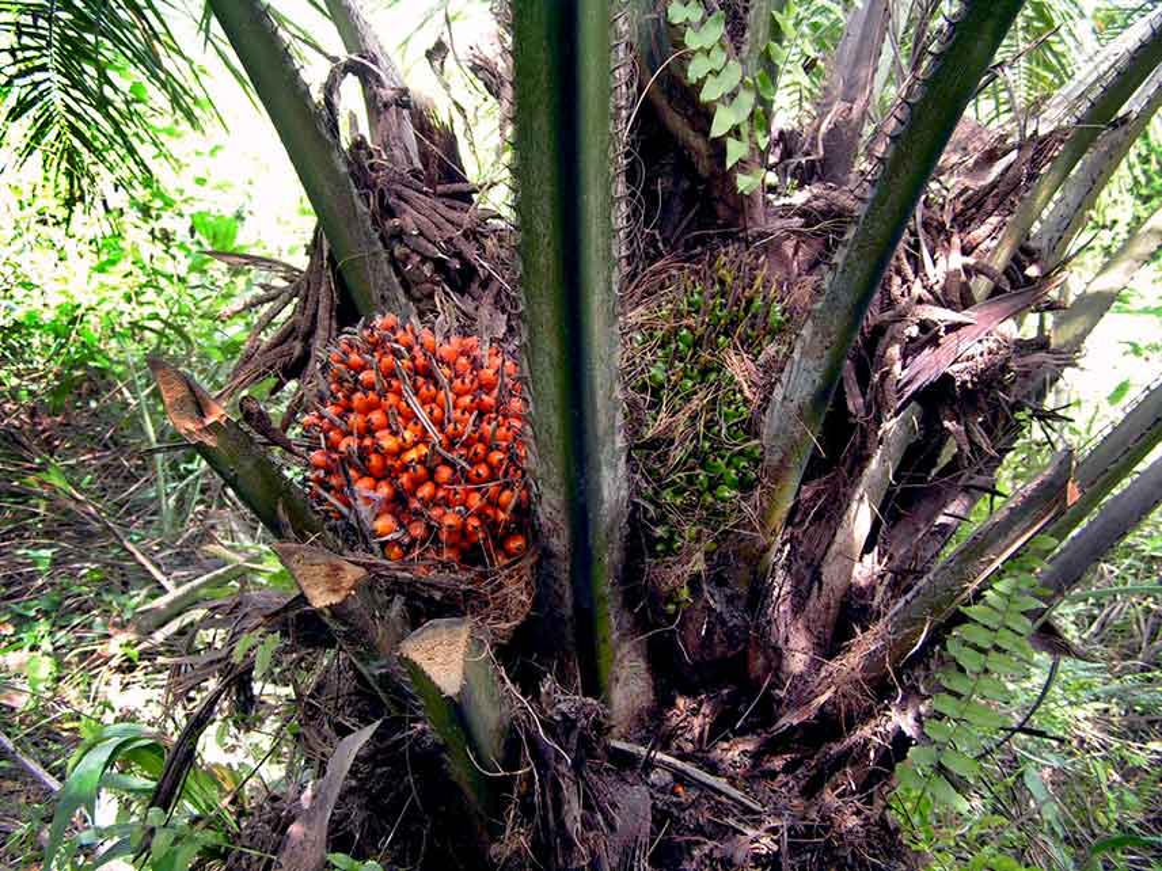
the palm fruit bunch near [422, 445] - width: 0.33 m.
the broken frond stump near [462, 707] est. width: 0.10 m.
